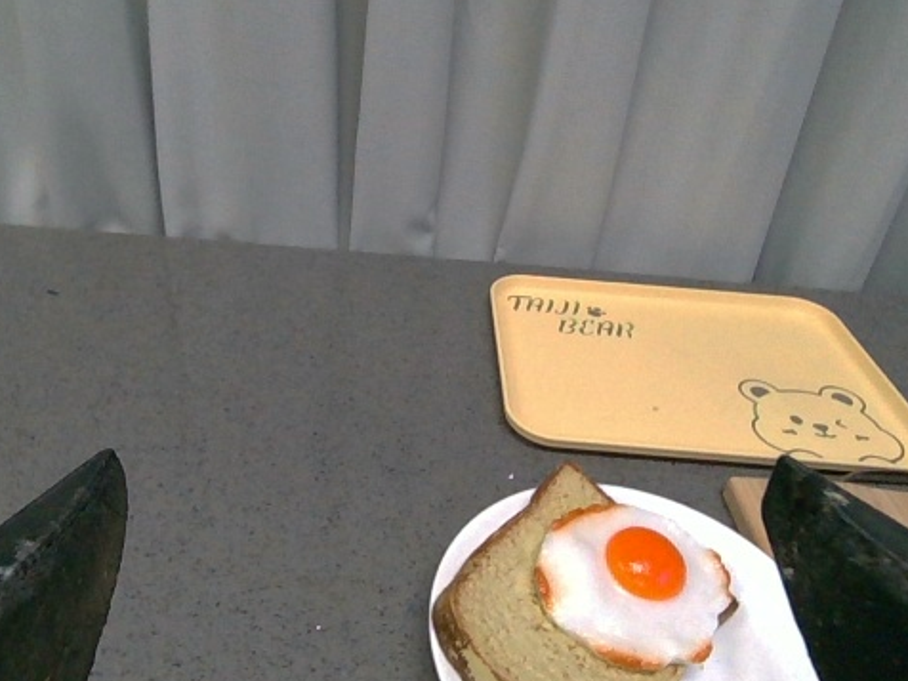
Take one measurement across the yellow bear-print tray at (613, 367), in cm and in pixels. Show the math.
True size ≈ 31.6 cm
Opposite edges: (499, 358), (895, 389)
Size in pixels = √((895 − 499)² + (389 − 358)²) = 397 px
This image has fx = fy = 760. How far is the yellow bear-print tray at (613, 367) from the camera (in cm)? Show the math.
Distance = focal length × true size ÷ size in pixels = 760 × 31.6 ÷ 397 = 60.5 cm
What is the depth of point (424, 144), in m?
0.69
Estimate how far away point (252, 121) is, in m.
0.69
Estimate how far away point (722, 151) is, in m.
0.68
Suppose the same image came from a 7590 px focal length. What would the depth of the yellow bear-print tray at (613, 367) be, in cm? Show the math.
Distance = focal length × true size ÷ size in pixels = 7590 × 31.6 ÷ 397 = 604.1 cm
